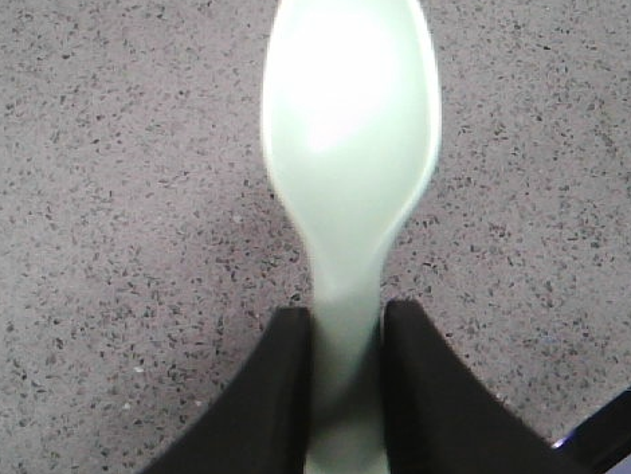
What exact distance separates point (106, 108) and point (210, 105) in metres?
0.045

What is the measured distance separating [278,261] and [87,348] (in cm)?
8.0

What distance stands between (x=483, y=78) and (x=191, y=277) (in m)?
0.156

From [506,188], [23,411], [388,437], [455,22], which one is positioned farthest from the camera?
[455,22]

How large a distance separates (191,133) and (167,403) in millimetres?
112

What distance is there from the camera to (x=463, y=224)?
280 millimetres

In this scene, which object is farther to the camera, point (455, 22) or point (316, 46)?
point (455, 22)

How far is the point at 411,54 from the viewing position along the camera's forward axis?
0.115 m

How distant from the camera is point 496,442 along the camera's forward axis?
0.253ft

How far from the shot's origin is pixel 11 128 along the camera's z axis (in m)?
0.292

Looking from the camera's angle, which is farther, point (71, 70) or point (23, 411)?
point (71, 70)

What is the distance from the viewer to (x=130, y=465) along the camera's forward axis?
0.844 feet

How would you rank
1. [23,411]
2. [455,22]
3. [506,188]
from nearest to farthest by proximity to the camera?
1. [23,411]
2. [506,188]
3. [455,22]

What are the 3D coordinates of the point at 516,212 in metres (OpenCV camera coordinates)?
(0.085, -0.010, 0.280)

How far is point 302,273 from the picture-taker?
27.5 centimetres

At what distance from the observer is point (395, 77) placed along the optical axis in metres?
0.116

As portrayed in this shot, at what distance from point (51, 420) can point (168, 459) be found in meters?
0.209

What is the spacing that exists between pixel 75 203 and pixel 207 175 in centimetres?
5.5

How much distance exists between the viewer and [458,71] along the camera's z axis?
29.8 cm

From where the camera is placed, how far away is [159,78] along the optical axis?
0.978 ft

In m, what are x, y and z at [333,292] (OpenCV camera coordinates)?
(0.003, 0.010, 0.116)

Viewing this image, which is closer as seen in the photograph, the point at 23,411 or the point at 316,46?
the point at 316,46

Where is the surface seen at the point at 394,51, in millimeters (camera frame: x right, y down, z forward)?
(14, -33, 115)
